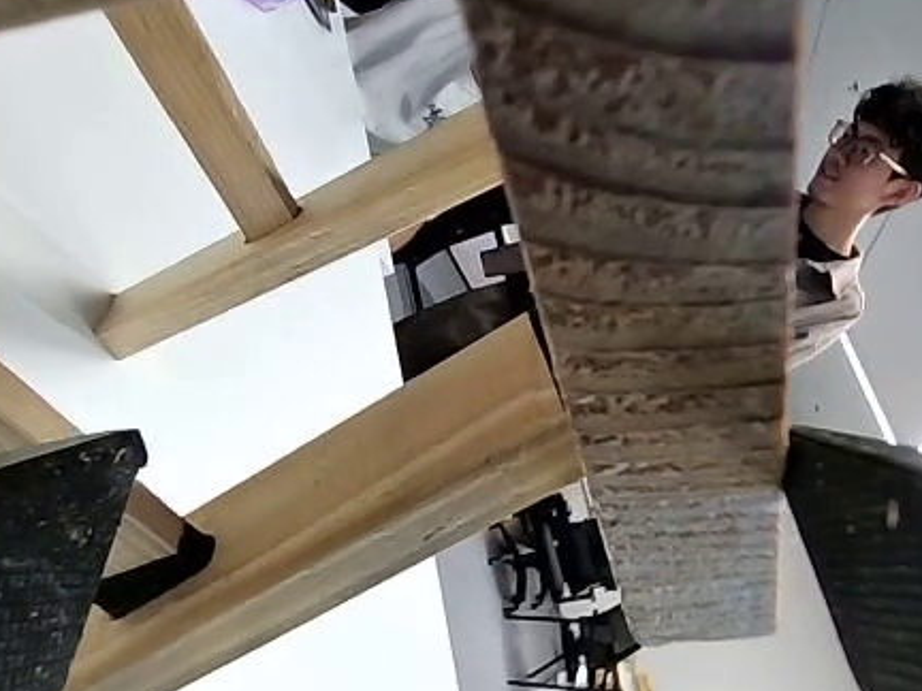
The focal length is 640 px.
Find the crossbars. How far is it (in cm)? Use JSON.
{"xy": [353, 491], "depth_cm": 12.5}
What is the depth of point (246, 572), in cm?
12.6
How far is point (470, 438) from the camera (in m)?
0.12
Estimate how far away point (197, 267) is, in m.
0.29
